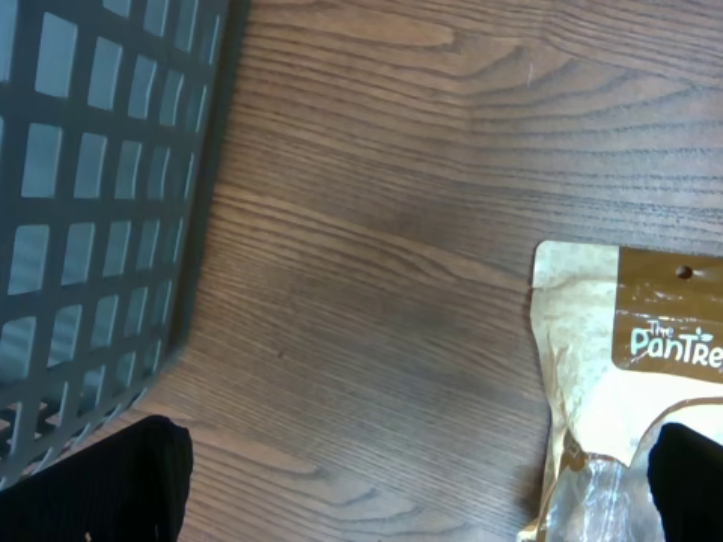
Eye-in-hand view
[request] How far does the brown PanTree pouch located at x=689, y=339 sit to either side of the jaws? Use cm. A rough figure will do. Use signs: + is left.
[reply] -14
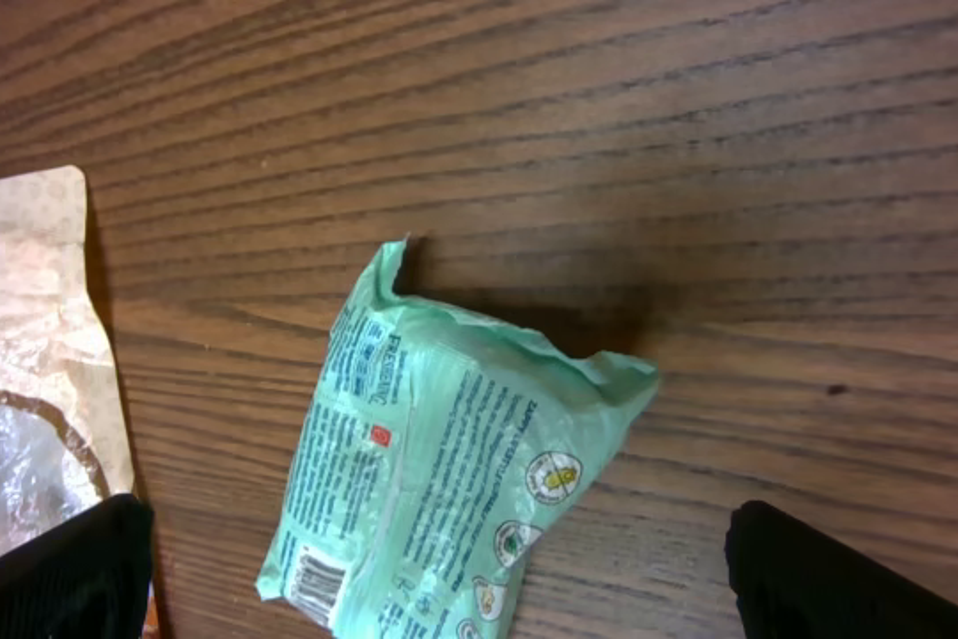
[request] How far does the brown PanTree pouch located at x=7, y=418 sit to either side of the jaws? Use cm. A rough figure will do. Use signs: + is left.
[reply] +15
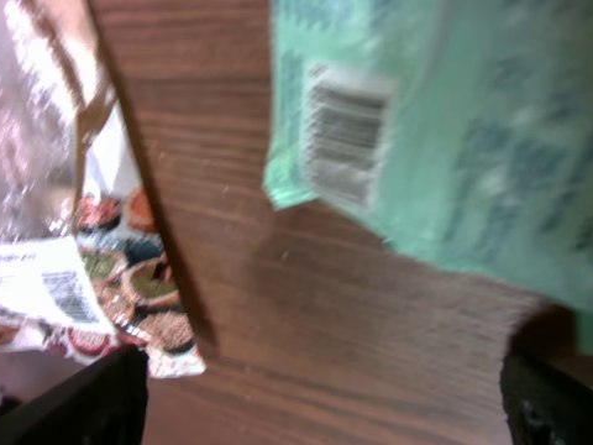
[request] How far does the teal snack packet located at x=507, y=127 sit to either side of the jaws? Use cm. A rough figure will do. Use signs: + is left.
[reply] -3
